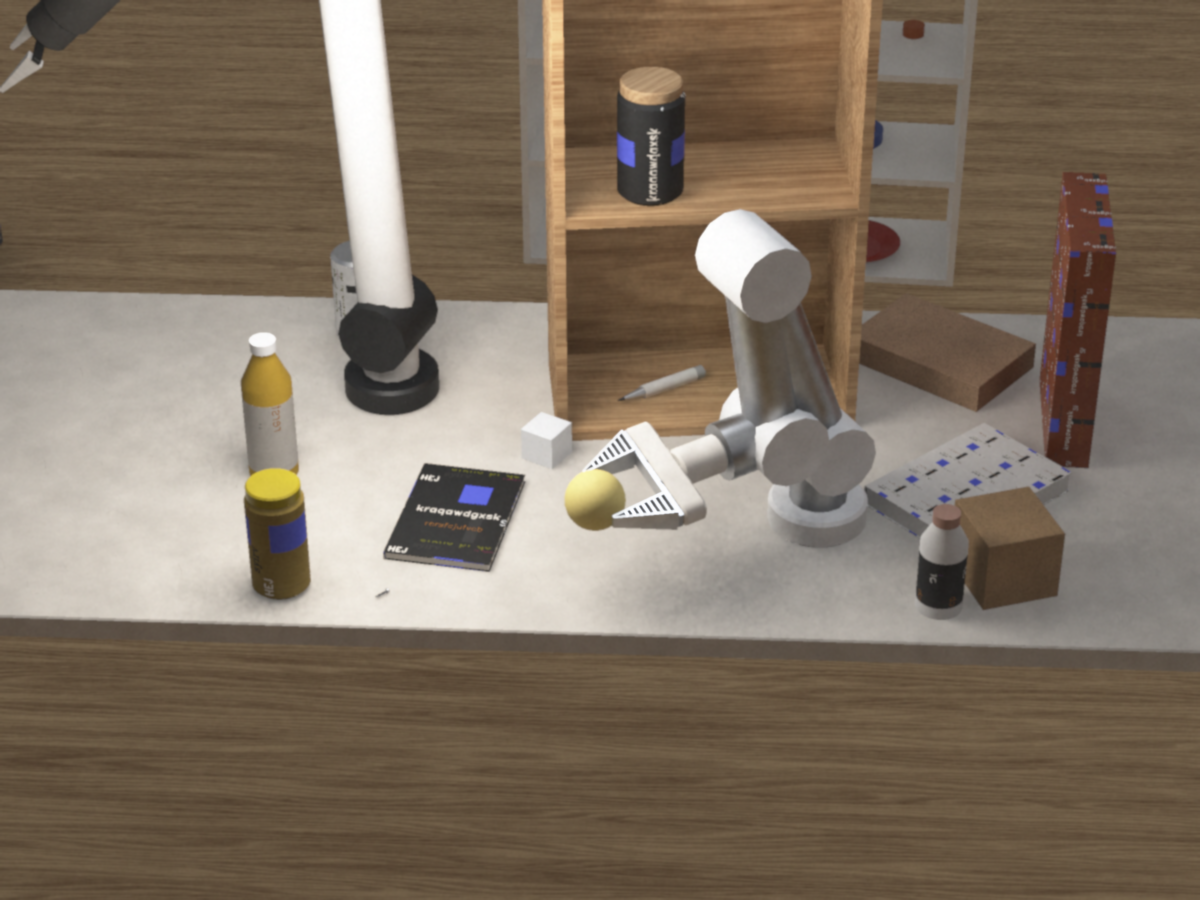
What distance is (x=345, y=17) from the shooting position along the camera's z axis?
9.357 feet

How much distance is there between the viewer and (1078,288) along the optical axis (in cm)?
288.3

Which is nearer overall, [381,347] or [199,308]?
[381,347]

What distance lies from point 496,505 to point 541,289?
2022 millimetres

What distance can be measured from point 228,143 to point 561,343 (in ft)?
8.574

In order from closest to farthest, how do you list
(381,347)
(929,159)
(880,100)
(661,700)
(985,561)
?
(985,561), (381,347), (661,700), (929,159), (880,100)

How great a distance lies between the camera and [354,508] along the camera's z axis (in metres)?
2.955

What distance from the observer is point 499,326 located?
3.290 metres

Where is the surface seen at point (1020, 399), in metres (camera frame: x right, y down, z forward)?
(0.520, -0.062, 3.144)

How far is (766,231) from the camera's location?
2666 mm

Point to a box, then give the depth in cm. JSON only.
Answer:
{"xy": [1076, 318], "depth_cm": 290.5}

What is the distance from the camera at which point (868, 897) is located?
11.648 feet

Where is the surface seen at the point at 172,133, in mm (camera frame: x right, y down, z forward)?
(-922, -682, 5476)

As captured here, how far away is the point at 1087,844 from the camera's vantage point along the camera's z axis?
11.935ft

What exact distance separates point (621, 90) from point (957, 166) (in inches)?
80.02

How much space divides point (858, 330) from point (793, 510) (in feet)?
0.847

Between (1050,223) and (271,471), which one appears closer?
(271,471)

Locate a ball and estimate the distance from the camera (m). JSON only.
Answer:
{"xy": [594, 499], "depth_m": 2.722}

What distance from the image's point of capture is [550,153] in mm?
2912
